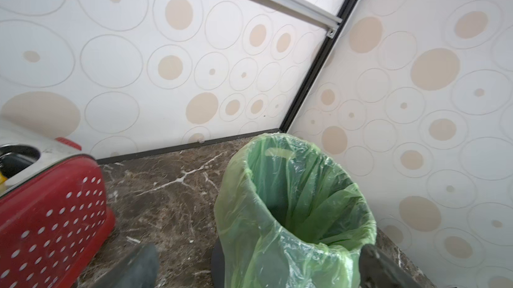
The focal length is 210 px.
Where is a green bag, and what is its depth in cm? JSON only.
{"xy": [294, 218], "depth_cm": 41.2}
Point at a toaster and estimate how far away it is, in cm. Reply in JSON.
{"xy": [36, 226], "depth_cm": 20.9}
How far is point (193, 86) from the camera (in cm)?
55.5
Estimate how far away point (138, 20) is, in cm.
39.0
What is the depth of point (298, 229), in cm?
40.3
